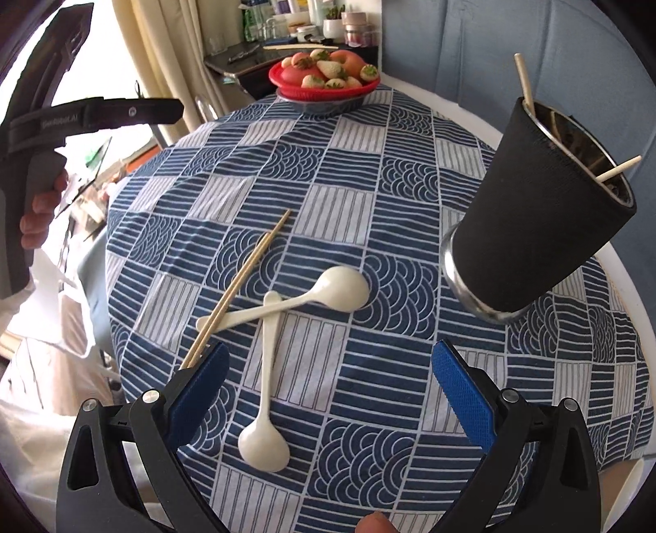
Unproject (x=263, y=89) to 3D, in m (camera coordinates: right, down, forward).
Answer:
(-0.132, -0.380, 0.413)

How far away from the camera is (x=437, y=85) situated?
0.38 metres

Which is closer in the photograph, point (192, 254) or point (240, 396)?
point (240, 396)

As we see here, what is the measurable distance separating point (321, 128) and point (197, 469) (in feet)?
1.43

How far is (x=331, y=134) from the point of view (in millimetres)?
328

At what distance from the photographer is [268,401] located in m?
0.18

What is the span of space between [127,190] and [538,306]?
24.43 inches

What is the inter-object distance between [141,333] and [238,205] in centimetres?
18.3

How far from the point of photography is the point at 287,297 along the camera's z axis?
0.22 metres

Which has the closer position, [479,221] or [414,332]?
[479,221]

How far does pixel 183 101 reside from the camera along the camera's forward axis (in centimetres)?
70.5

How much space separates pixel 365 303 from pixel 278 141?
258 millimetres

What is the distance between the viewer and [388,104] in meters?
0.35

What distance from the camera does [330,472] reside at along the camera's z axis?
5.86 inches

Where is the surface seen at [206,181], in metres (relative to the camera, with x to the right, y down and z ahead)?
(-0.164, -0.125, 0.301)

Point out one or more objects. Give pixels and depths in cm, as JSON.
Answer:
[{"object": "black cup", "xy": [537, 213], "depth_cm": 10.2}, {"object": "white spoon", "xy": [329, 293], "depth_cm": 20.1}]

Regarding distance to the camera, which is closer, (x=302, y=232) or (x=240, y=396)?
(x=240, y=396)

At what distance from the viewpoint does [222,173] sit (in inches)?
12.01
